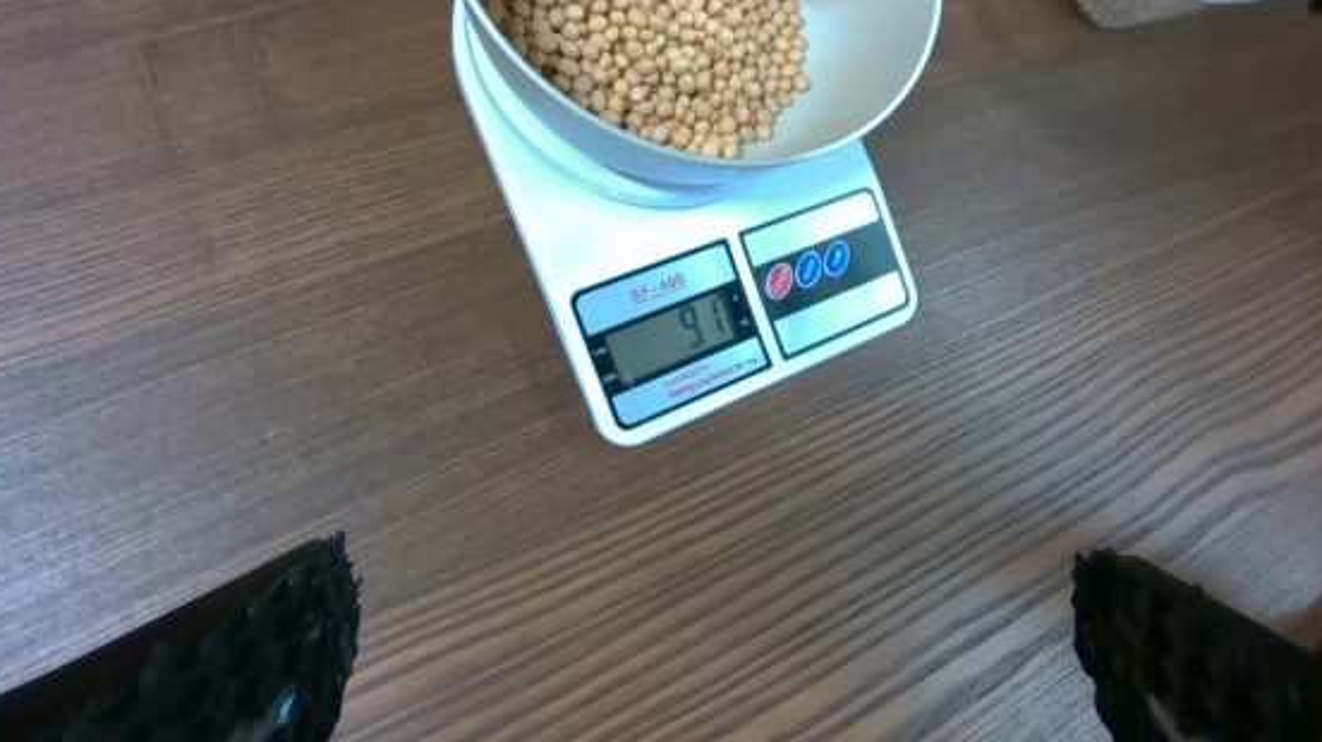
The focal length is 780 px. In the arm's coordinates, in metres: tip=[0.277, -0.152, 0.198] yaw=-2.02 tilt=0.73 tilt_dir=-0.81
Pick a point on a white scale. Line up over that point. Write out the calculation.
White scale: pixel (688, 336)
Where the gripper would land: (563, 516)
Gap right in the image ≈ 0.043 m
Gap up in the image ≈ 0.068 m
Image right, in the arm's axes = (cos(yaw), sin(yaw)) = (cos(-2.02), sin(-2.02)) = (-0.434, -0.901)
Image up, in the arm's axes = (-sin(yaw), cos(yaw)) = (0.901, -0.434)
Move = gap right × image right + gap up × image up = 0.043 × (-0.434, -0.901) + 0.068 × (0.901, -0.434) = (0.043, -0.068) m
Goal = tip + move = (0.277, -0.152) + (0.043, -0.068) = (0.320, -0.220) m
Distance to move = √(0.043² + (-0.068)²) = 0.080 m
Lined up before the move (within 0.02 m)? 0.080 ≥ 0.02, so no
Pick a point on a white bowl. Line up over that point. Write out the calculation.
White bowl: pixel (865, 25)
Where the gripper would land: (563, 516)
Gap right in the image ≈ 0.096 m
Gap up in the image ≈ 0.183 m
Image right, in the arm's axes = (cos(yaw), sin(yaw)) = (cos(-2.02), sin(-2.02)) = (-0.434, -0.901)
Image up, in the arm's axes = (-sin(yaw), cos(yaw)) = (0.901, -0.434)
Move = gap right × image right + gap up × image up = 0.096 × (-0.434, -0.901) + 0.183 × (0.901, -0.434) = (0.123, -0.166) m
Goal = tip + move = (0.277, -0.152) + (0.123, -0.166) = (0.400, -0.318) m
Distance to move = √(0.123² + (-0.166)²) = 0.207 m
Lined up before the move (within 0.02 m)? 0.207 ≥ 0.02, so no
